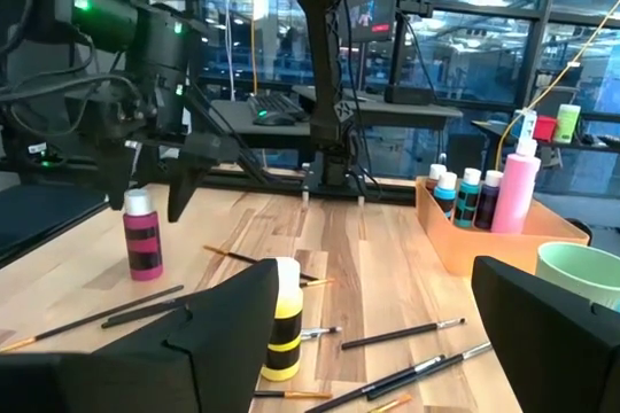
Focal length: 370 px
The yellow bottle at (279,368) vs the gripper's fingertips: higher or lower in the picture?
lower
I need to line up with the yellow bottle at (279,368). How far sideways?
65mm to the left
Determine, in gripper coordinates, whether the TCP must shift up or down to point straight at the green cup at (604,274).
down
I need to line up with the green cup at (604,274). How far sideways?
222mm to the right
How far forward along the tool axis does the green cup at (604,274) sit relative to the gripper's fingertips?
195mm
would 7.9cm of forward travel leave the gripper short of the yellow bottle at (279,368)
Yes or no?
yes
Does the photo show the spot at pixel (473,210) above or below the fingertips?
above
